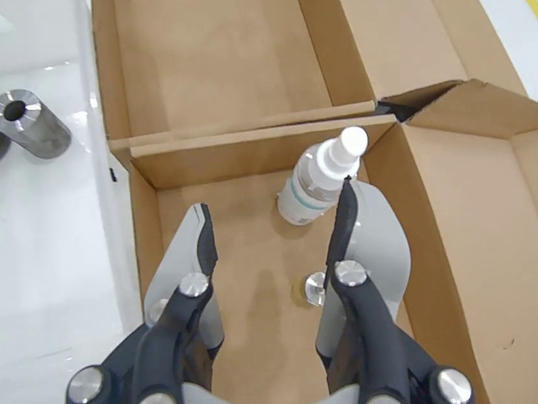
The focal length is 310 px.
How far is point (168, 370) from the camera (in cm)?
6.6
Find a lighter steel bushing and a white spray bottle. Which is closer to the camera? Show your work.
Lighter steel bushing: at (28, 124), depth: about 22.7 cm
White spray bottle: at (317, 182), depth: about 19.1 cm
Compare the depths: 19.1 < 22.7
Closer: white spray bottle
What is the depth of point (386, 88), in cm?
26.9
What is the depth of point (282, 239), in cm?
28.4
